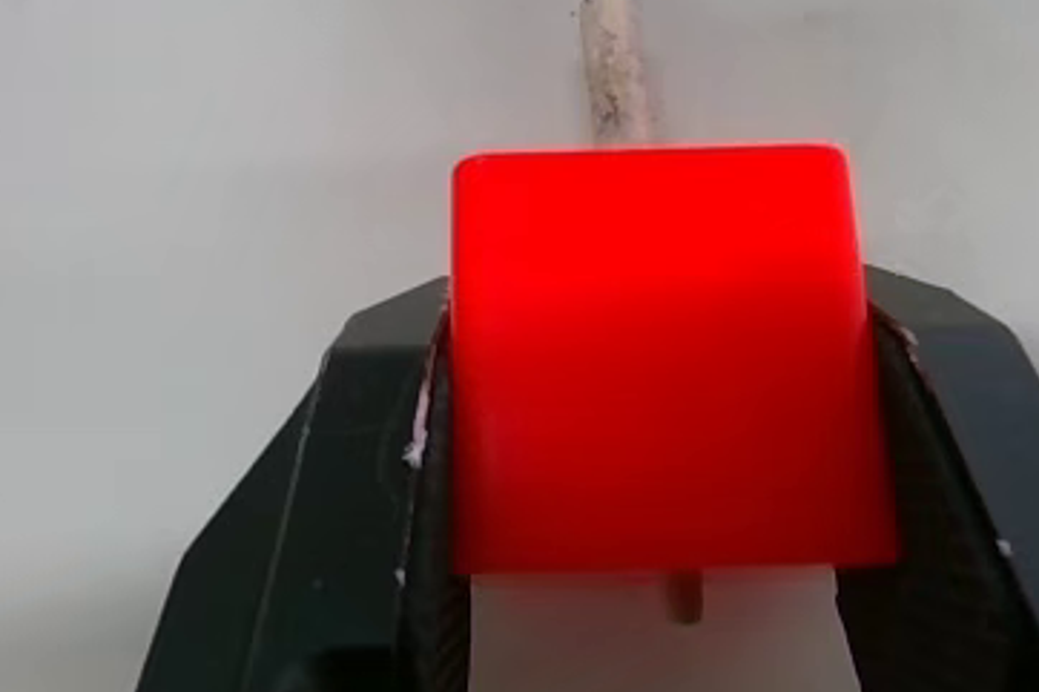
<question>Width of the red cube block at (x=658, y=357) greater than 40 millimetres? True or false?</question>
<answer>false</answer>
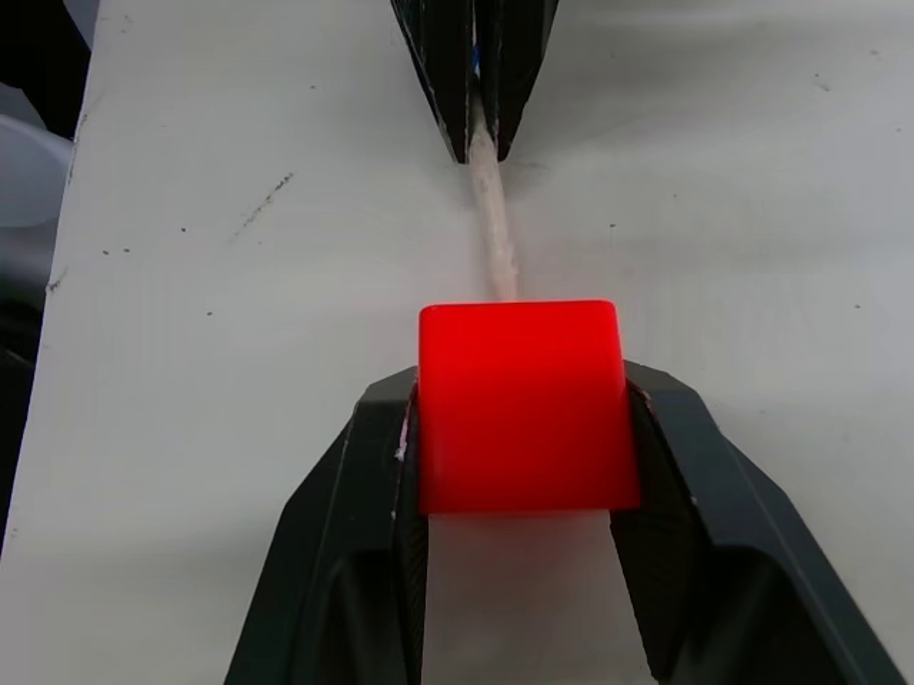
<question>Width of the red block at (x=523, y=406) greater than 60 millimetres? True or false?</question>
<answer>false</answer>
